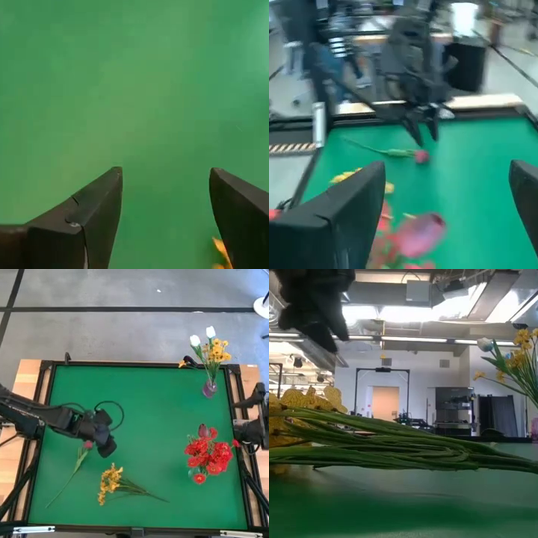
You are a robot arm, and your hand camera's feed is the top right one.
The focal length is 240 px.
Need depth of the spot at column 499, row 222 from the camera. Answer: approximately 533 mm
In this picture, how far from the camera is the spot at column 404, row 210? Answer: approximately 587 mm
What's the depth of the bud near column 420, row 156 in this frame? Answer: approximately 702 mm
camera to the spot at column 422, row 191 distance pls Answer: approximately 630 mm
Now determine: the spot at column 452, row 213 or the spot at column 463, row 66, which is farther from the camera? Answer: the spot at column 463, row 66
Which of the two, the spot at column 285, row 193 or the spot at column 497, row 39, is further from the camera? Answer: the spot at column 497, row 39
